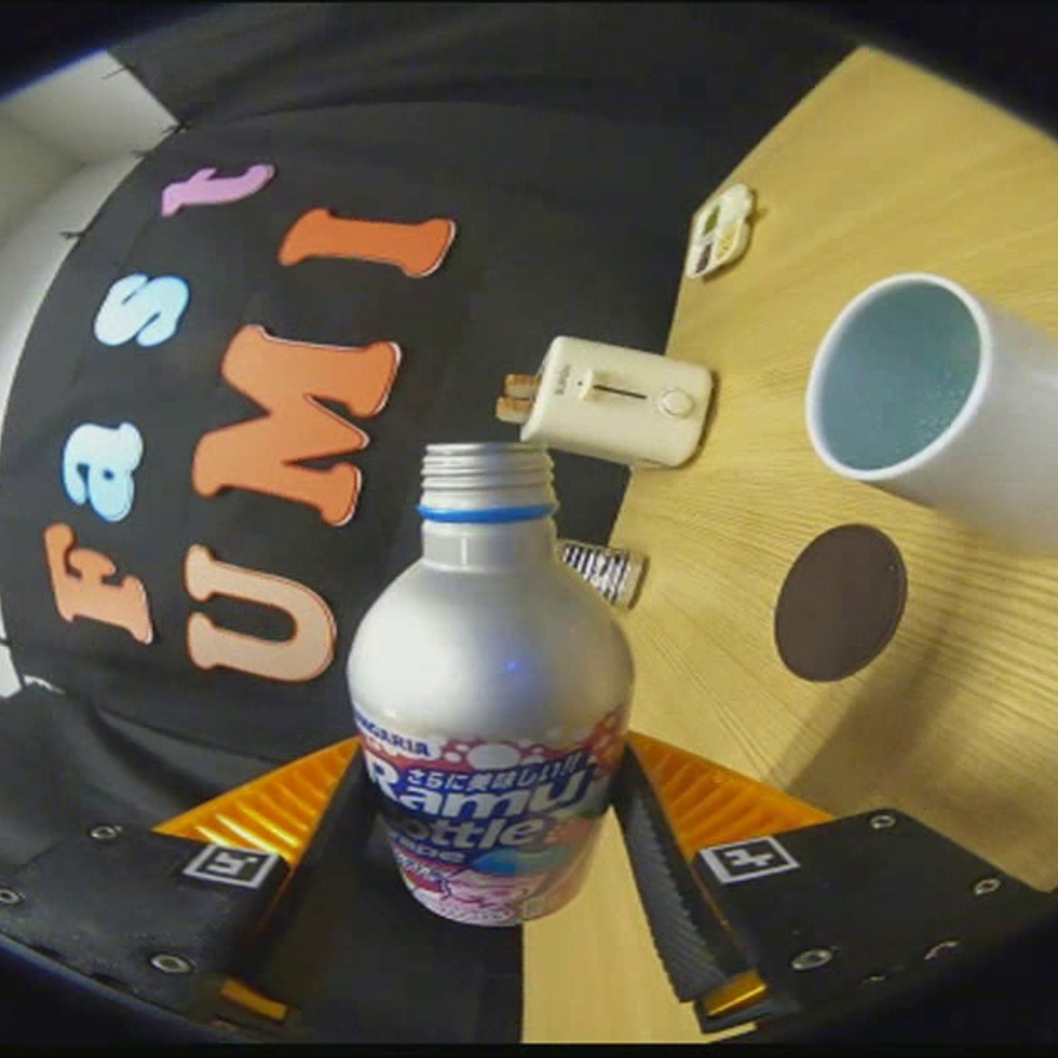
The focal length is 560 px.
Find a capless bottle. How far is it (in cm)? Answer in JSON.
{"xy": [489, 677], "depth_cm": 9.8}
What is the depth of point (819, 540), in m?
0.227
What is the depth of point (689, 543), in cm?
39.6
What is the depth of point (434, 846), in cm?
11.2
